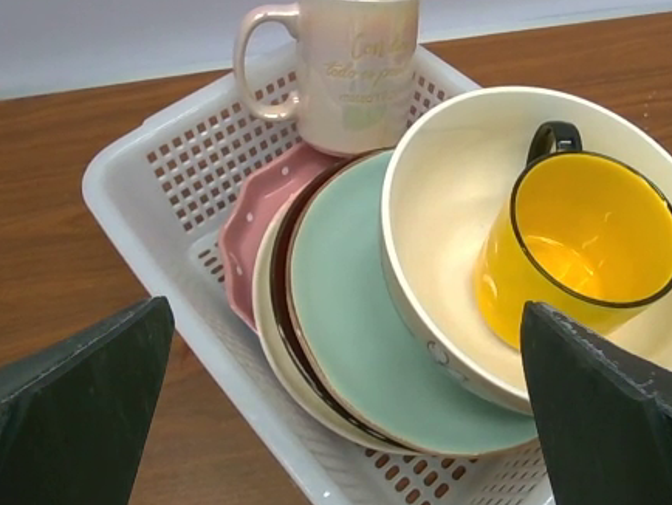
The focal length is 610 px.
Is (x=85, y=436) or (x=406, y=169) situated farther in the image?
(x=406, y=169)

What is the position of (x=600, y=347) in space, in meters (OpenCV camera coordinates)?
(0.048, 0.017, 0.108)

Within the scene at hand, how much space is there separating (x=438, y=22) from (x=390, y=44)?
269 mm

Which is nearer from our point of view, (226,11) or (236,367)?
(236,367)

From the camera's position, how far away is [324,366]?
32.7 cm

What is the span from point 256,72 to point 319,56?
0.199 ft

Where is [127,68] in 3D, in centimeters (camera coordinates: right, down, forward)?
(-21.0, -18.6, 61.4)

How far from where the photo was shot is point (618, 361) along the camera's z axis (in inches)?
3.97

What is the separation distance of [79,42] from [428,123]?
431 millimetres

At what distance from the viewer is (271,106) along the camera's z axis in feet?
1.463

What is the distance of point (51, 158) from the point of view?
551 mm

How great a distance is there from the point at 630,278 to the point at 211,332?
0.749 ft

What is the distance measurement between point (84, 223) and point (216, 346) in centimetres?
23.9

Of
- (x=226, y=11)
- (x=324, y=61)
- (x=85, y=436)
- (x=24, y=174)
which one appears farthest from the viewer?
(x=226, y=11)

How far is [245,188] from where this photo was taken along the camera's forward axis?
1.459ft

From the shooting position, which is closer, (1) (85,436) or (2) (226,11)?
(1) (85,436)

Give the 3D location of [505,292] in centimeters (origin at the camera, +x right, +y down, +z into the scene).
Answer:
(8.6, 2.0, 30.3)

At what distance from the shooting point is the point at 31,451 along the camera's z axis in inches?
3.65

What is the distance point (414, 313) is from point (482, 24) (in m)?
0.474

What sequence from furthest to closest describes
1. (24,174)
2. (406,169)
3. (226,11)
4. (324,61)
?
(226,11) → (24,174) → (324,61) → (406,169)

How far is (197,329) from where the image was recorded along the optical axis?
0.339m

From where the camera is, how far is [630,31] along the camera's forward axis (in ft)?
2.016

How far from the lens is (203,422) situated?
1.372ft
